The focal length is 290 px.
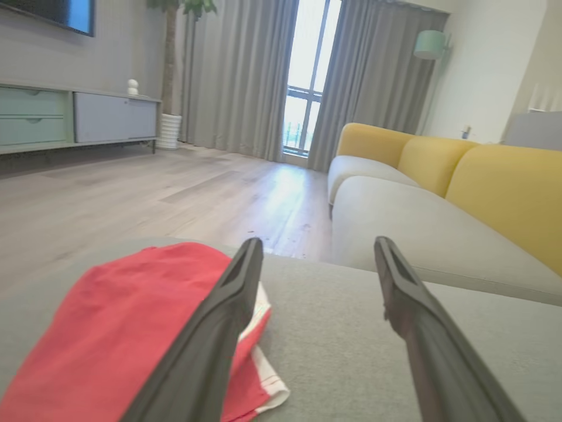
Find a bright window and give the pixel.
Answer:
[304,82]

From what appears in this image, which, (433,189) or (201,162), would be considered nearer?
(433,189)

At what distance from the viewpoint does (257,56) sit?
136.08 inches

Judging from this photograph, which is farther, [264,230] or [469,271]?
[264,230]

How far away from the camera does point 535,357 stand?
0.275 meters

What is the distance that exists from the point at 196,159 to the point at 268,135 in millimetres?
1068

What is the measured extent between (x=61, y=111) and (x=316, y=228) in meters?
1.672

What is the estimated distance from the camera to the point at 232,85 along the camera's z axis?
3.578 meters

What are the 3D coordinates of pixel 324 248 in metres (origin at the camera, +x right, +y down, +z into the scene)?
(0.218, 0.188, 1.421)

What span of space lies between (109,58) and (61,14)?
21.88 inches

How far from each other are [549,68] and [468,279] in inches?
66.53

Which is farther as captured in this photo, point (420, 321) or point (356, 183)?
point (356, 183)

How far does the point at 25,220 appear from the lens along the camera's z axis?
1.227 meters

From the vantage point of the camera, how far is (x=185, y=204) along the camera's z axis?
1.684 meters

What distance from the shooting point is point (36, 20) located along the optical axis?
75.43 inches

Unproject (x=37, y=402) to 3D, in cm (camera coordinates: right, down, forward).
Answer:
(-14.4, 11.3, 17.3)

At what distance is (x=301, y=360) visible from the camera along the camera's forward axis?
0.249 meters

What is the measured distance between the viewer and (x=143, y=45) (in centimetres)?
288.3
